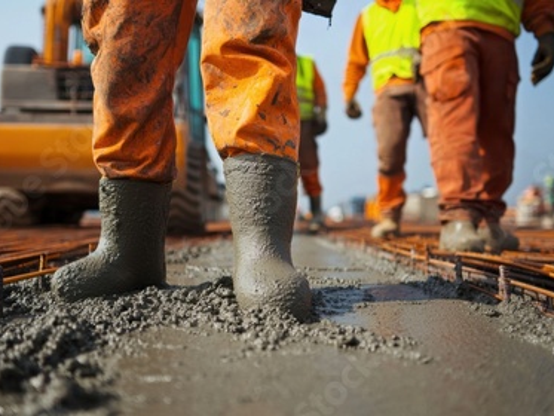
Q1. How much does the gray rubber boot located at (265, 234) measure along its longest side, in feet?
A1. 1.2ft.

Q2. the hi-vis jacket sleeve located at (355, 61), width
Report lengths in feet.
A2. 0.5ft.

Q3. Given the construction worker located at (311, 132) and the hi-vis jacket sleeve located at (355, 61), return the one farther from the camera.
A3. The construction worker.

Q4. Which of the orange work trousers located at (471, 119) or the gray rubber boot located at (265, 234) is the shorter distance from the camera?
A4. The gray rubber boot.

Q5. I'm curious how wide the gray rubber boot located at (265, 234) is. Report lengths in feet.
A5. 0.4ft.

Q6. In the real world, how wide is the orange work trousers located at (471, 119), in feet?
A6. 1.1ft.

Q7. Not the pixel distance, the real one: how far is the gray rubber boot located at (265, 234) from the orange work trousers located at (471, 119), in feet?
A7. 4.4ft.

